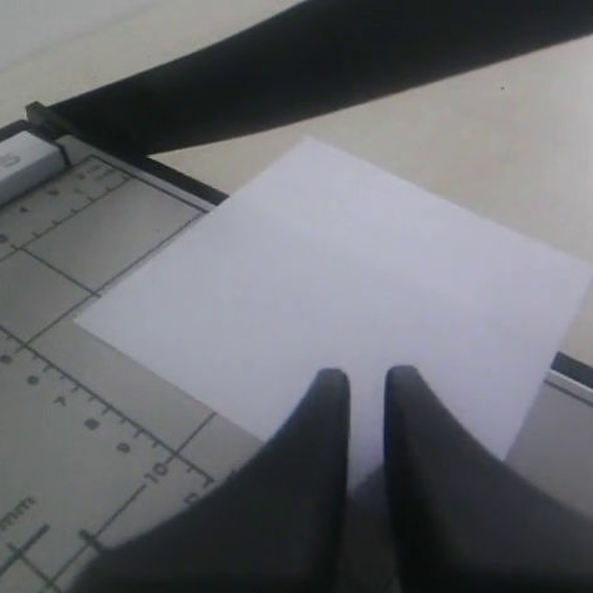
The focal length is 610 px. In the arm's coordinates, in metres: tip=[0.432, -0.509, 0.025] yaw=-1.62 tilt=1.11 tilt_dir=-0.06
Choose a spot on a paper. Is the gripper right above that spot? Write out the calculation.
Paper: pixel (348, 275)
Where the gripper would land: (370, 536)
Gap right in the image ≈ -0.007 m
Gap up in the image ≈ 0.067 m
Image right, in the arm's axes = (cos(yaw), sin(yaw)) = (cos(-1.62), sin(-1.62)) = (-0.049, -0.999)
Image up, in the arm's axes = (-sin(yaw), cos(yaw)) = (0.999, -0.049)
Move = gap right × image right + gap up × image up = -0.007 × (-0.049, -0.999) + 0.067 × (0.999, -0.049) = (0.067, 0.004) m
Target = tip + move = (0.432, -0.509) + (0.067, 0.004) = (0.499, -0.505) m
Length of the move = √(0.067² + 0.004²) = 0.067 m
Lined up (within 0.02 m)? 0.067 ≥ 0.02, so no
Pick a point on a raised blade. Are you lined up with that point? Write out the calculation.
Raised blade: pixel (348, 64)
Where the gripper would land: (370, 536)
Gap right in the image ≈ -0.007 m
Gap up in the image ≈ 0.065 m
Image right, in the arm's axes = (cos(yaw), sin(yaw)) = (cos(-1.62), sin(-1.62)) = (-0.049, -0.999)
Image up, in the arm's axes = (-sin(yaw), cos(yaw)) = (0.999, -0.049)
Move = gap right × image right + gap up × image up = -0.007 × (-0.049, -0.999) + 0.065 × (0.999, -0.049) = (0.065, 0.004) m
Target = tip + move = (0.432, -0.509) + (0.065, 0.004) = (0.497, -0.505) m
Length of the move = √(0.065² + 0.004²) = 0.065 m
Lined up (within 0.02 m)? 0.065 ≥ 0.02, so no
